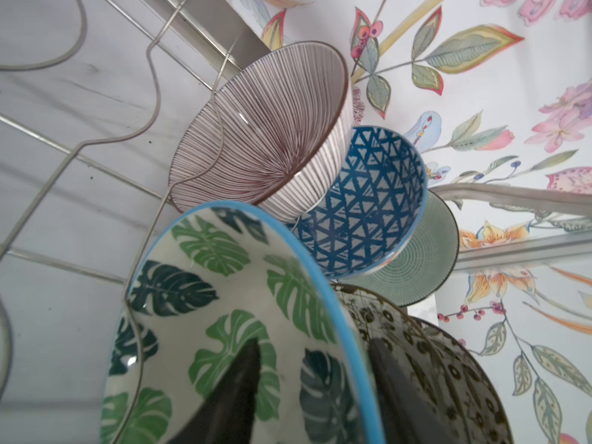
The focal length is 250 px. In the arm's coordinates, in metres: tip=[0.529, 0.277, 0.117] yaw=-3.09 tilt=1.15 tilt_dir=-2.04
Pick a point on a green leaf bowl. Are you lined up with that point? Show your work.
Green leaf bowl: at (212, 300)
Where the gripper would land if lowered vertically: (190, 348)
Gap right in the image ≈ -0.021 m (measured parallel to the ground, though from here the point appears right of the landing spot)
Gap up in the image ≈ 0.020 m
Image right, in the arm's axes = (cos(yaw), sin(yaw)) = (cos(-3.09), sin(-3.09)) = (-0.999, -0.052)
Image up, in the arm's axes = (-sin(yaw), cos(yaw)) = (0.052, -0.999)
Move = gap right × image right + gap up × image up = -0.021 × (-0.999, -0.052) + 0.020 × (0.052, -0.999) = (0.022, -0.019) m
Target = tip + move = (0.529, 0.277) + (0.022, -0.019) = (0.551, 0.258) m
Distance to move = √(0.022² + (-0.019)²) = 0.029 m
Lined up (within 0.02 m)? 0.029 ≥ 0.02, so no
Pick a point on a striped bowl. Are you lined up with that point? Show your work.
Striped bowl: at (273, 127)
Where the gripper would land if lowered vertically: (190, 348)
Gap right in the image ≈ 0.004 m
Gap up in the image ≈ 0.130 m
Image right, in the arm's axes = (cos(yaw), sin(yaw)) = (cos(-3.09), sin(-3.09)) = (-0.999, -0.052)
Image up, in the arm's axes = (-sin(yaw), cos(yaw)) = (0.052, -0.999)
Move = gap right × image right + gap up × image up = 0.004 × (-0.999, -0.052) + 0.130 × (0.052, -0.999) = (0.003, -0.130) m
Target = tip + move = (0.529, 0.277) + (0.003, -0.130) = (0.532, 0.147) m
Distance to move = √(0.003² + (-0.130)²) = 0.130 m
Lined up (within 0.02 m)? 0.130 ≥ 0.02, so no
